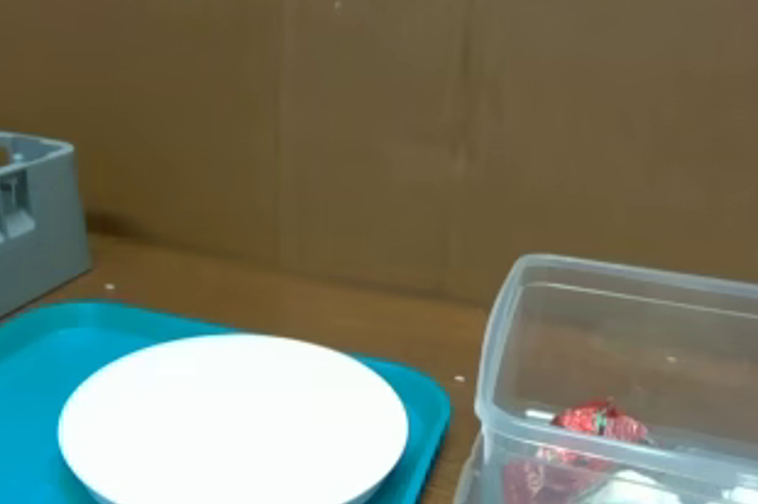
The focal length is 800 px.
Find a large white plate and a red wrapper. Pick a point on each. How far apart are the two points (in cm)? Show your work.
Large white plate: pixel (235, 429), depth ≈ 44.7 cm
Red wrapper: pixel (551, 480), depth ≈ 30.3 cm
Gap across the image ≈ 14.0 cm
Depth gap = 44.7 - 30.3 = 14.4 cm
Straight-line distance = √(gap across the image² + depth gap²) = √(14.0² + 14.4²) = 20.1 cm
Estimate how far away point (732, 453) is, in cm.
44.1
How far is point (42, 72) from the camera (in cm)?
70.2
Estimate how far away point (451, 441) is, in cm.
46.0
